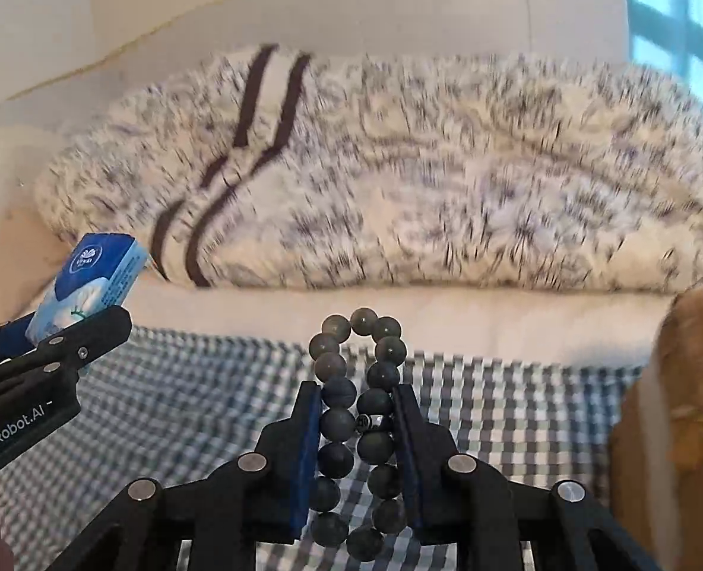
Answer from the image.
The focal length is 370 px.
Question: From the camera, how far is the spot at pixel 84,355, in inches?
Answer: 4.7

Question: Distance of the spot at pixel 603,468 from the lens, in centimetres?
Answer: 20.9

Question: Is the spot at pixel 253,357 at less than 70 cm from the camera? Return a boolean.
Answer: true

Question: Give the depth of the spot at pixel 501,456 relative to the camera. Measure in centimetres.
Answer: 24.7

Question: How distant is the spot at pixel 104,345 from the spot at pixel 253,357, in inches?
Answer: 10.4

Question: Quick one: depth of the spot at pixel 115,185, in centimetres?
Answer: 69.0

